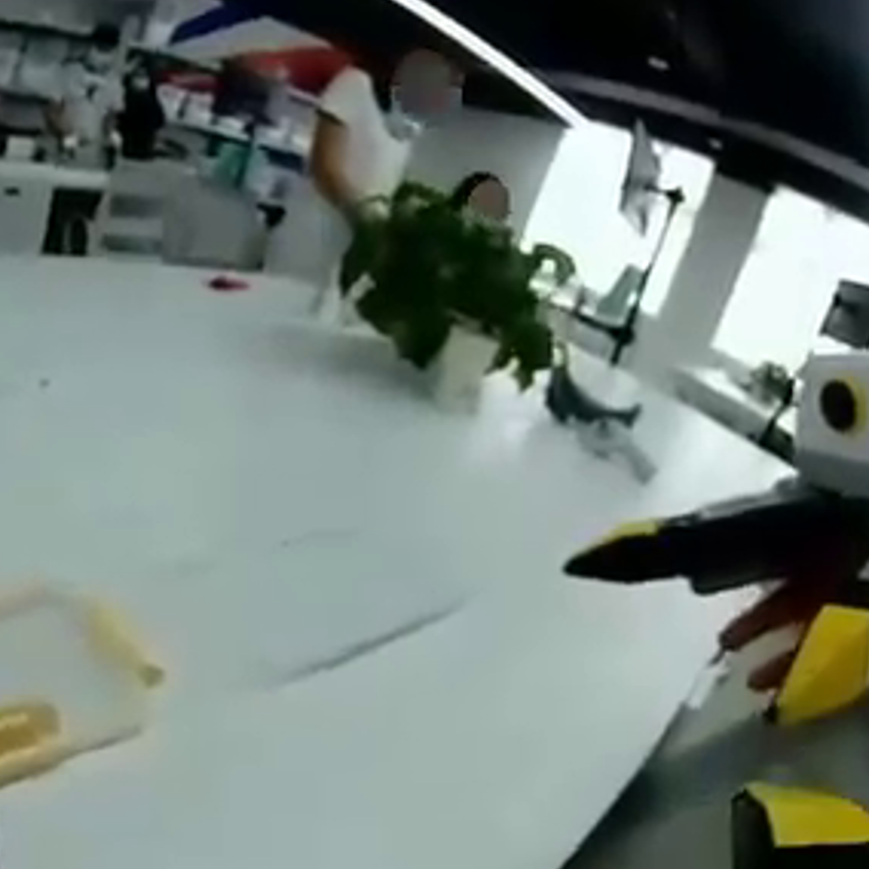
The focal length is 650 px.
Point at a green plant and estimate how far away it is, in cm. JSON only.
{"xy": [429, 267], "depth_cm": 84.3}
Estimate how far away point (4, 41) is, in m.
3.254
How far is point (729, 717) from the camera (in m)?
0.357
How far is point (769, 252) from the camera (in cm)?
448.8
